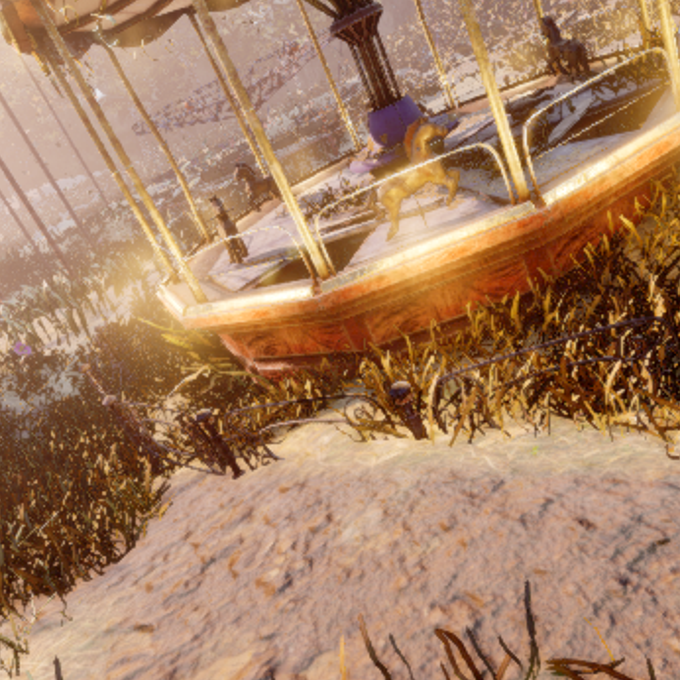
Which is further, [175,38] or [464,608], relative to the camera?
[175,38]

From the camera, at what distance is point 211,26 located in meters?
5.14

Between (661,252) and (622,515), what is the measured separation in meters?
3.47

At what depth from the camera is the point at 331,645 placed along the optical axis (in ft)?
9.16

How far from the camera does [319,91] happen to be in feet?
182

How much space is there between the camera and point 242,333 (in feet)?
24.3

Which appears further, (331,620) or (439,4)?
(439,4)

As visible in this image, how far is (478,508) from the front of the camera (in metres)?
3.31

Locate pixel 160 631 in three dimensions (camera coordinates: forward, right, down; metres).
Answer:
(3.46, -1.02, 1.66)

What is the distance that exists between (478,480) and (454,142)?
7.42 meters

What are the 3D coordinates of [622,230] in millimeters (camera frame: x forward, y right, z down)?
(6014, 2638, -1007)

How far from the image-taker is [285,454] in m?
5.55

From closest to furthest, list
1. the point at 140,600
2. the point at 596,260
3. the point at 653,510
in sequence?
the point at 653,510, the point at 140,600, the point at 596,260

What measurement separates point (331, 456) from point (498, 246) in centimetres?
238

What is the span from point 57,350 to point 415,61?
43.3 m

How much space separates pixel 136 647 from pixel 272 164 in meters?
3.94

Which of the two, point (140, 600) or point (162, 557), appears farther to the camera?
point (162, 557)

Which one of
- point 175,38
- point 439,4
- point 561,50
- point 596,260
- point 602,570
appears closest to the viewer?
point 602,570

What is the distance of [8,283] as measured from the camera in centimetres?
2674

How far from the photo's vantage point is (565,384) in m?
4.15

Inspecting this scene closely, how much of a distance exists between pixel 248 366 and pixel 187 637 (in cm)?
474

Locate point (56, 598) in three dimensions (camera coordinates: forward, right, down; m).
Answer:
(4.35, -2.02, 1.84)

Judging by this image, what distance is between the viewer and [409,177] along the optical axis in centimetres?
618
